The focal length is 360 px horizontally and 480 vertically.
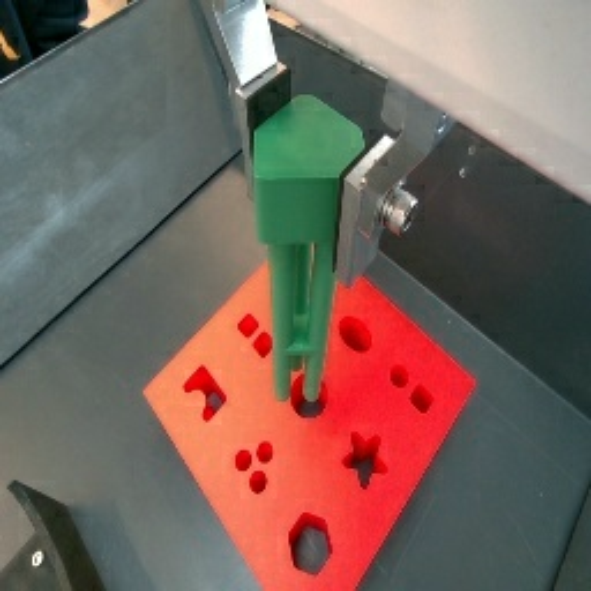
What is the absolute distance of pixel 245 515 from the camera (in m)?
0.300

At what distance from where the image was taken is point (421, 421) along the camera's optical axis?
1.064 ft

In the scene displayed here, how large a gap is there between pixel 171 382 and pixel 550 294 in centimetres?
36.9

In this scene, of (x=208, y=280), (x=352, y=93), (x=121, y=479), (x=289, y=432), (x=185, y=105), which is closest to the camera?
(x=289, y=432)

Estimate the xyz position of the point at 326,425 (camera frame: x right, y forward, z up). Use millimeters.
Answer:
(34, 328, -89)

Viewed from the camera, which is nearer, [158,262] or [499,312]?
[499,312]

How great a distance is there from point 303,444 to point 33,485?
0.287 m

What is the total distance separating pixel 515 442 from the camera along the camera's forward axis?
1.177 ft

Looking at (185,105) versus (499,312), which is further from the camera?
(185,105)

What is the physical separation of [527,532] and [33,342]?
1.851 ft

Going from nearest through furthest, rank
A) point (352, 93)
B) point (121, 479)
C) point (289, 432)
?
point (289, 432)
point (121, 479)
point (352, 93)

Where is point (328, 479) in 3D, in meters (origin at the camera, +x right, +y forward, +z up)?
(0.034, 0.308, -0.118)

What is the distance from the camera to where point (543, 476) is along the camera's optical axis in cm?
34.3

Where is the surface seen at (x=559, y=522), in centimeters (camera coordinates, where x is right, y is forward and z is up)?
(24.7, 32.6, -15.6)

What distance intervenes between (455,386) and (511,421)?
0.280ft

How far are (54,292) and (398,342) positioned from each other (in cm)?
42.0

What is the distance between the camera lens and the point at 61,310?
18.19 inches

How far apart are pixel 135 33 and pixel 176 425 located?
1.334 feet

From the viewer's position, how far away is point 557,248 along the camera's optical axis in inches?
12.28

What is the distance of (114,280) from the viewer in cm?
48.3

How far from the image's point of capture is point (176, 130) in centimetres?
52.9

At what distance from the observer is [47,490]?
1.209 ft
